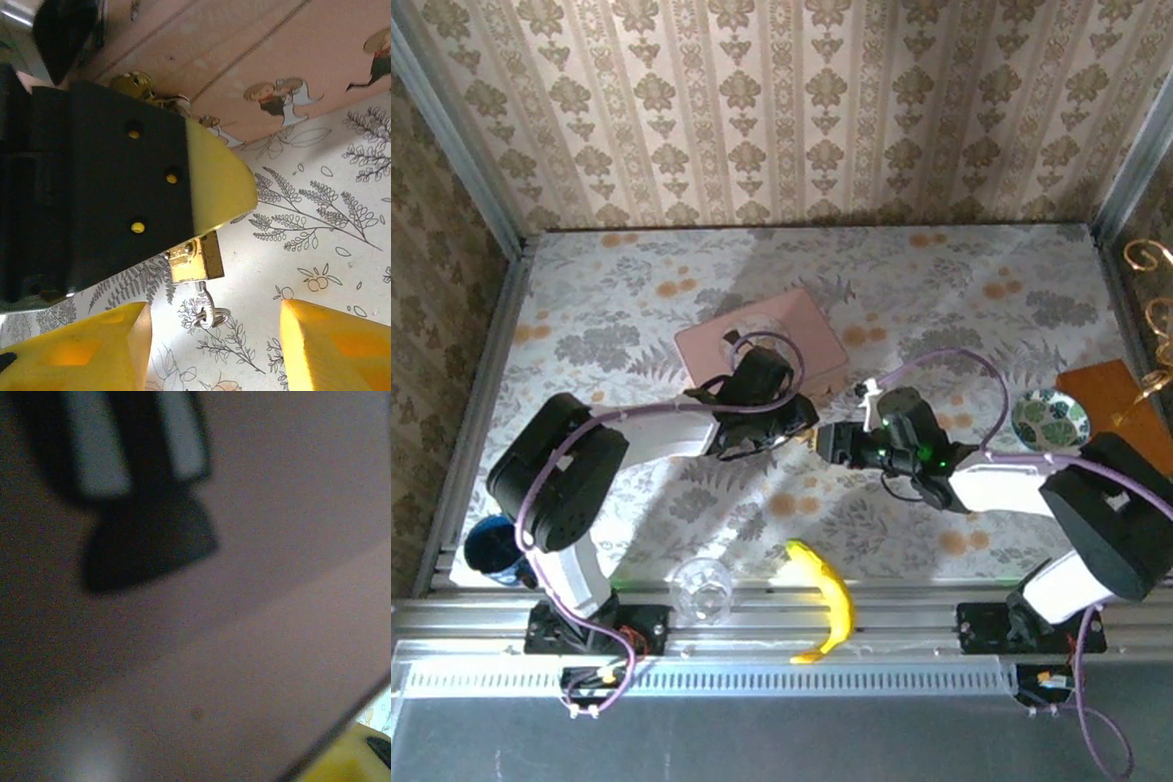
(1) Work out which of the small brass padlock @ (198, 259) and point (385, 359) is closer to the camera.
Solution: point (385, 359)
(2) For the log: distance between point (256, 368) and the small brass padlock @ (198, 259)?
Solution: 6.7 cm
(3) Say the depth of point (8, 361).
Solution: 6.4 cm
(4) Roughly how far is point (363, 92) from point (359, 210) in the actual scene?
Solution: 5.2 cm
